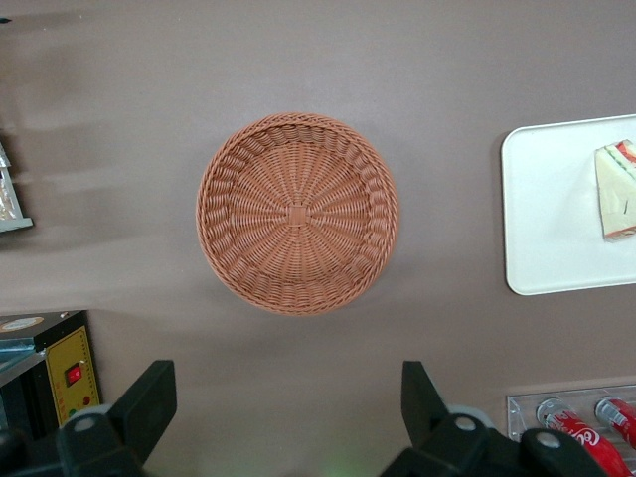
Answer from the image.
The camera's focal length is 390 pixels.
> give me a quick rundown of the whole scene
An empty round wicker basket sits on a plain grey surface, with a white tray holding a sandwich-like wedge to its right. Red cans lie in a clear holder at the lower right, and a black and yellow appliance with a red switch is at the lower left. Black gripper fingers come in from the bottom edge.
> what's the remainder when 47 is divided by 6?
The remainder is 5.
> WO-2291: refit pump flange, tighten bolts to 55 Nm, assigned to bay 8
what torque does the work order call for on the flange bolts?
It calls for 55 Nm.
> What distance is there between the basket at (297, 212) and the surface at (0, 202)? [cm] Tell me briefly.
My estimate is 45.3cm.
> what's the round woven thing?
It's a shallow wicker basket.
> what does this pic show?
It shows a robot gripper's view of a grey surface with a wicker basket, a white tray with food on it, some red cans and part of a black and yellow appliance.
